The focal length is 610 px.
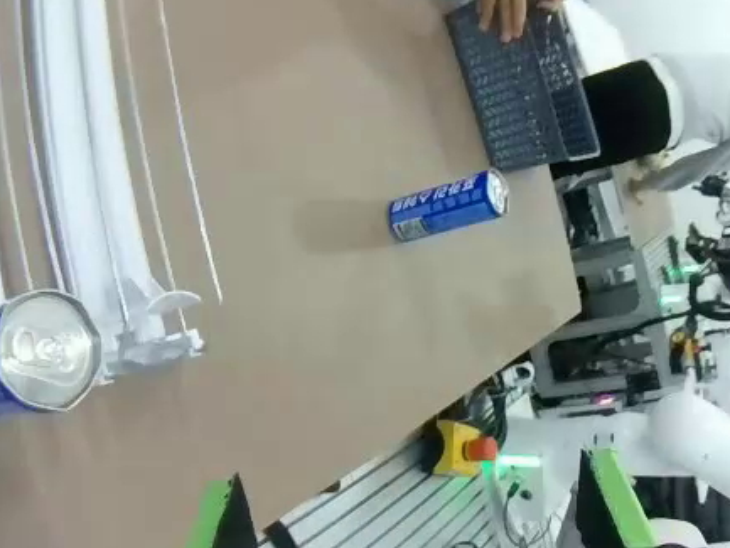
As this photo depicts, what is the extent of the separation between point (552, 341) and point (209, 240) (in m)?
2.860

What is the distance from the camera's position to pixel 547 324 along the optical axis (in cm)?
101.0

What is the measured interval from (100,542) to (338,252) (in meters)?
0.361

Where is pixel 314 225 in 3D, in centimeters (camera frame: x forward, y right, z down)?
(59.3, -5.0, -4.8)

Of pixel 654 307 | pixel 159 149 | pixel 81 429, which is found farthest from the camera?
pixel 654 307

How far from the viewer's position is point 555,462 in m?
0.965

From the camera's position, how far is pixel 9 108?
0.364m

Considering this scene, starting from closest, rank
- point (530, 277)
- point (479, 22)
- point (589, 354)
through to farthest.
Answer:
point (479, 22) < point (530, 277) < point (589, 354)

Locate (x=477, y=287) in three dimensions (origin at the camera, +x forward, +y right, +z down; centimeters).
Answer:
(83.4, 15.6, 1.8)

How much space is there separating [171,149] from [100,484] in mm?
265

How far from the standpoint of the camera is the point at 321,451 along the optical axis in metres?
0.539

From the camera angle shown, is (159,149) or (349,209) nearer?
(159,149)

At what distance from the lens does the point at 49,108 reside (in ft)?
1.267

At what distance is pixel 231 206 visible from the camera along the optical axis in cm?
51.6

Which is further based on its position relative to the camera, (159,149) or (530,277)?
(530,277)

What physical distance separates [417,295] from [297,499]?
0.972ft

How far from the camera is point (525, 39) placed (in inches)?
34.61

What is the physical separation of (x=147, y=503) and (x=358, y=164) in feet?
1.385

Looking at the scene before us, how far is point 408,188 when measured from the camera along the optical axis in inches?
29.23

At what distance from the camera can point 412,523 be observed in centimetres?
83.4

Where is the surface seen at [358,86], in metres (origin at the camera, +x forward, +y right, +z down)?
(0.701, -0.010, -0.222)

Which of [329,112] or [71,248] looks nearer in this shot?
[71,248]

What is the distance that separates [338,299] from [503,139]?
0.480 metres
